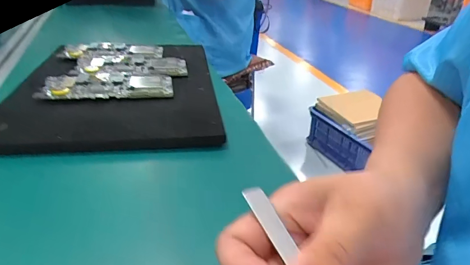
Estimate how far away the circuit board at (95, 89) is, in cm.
44.7
